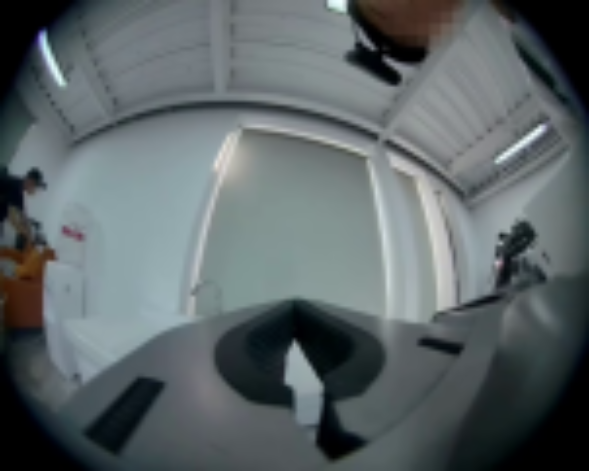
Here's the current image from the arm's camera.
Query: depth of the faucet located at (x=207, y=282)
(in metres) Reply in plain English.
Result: Seen from the camera, the faucet located at (x=207, y=282) lies at a depth of 0.562 m.
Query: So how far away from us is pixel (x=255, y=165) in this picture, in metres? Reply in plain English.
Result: From the viewpoint of this photo, pixel (x=255, y=165) is 1.132 m away.
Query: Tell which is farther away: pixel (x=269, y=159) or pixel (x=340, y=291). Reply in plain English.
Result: Between pixel (x=269, y=159) and pixel (x=340, y=291), the object deeper in the scene is pixel (x=269, y=159).
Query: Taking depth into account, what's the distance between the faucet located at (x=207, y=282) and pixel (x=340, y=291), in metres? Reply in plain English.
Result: From the faucet located at (x=207, y=282) to pixel (x=340, y=291) it is 0.881 m.
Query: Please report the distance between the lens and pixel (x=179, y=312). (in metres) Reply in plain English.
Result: Pixel (x=179, y=312) appears at a camera distance of 0.572 m.
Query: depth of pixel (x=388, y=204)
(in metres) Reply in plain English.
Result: Pixel (x=388, y=204) appears at a camera distance of 1.227 m.
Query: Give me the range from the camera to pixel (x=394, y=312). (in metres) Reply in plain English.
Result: Looking through the camera, pixel (x=394, y=312) is about 0.964 m away.
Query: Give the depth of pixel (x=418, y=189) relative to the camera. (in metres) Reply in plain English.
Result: Along the camera's viewing axis, pixel (x=418, y=189) is 1.642 m out.
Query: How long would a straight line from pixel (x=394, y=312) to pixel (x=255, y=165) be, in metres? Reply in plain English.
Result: A string stretched from pixel (x=394, y=312) to pixel (x=255, y=165) would measure 1.787 m.
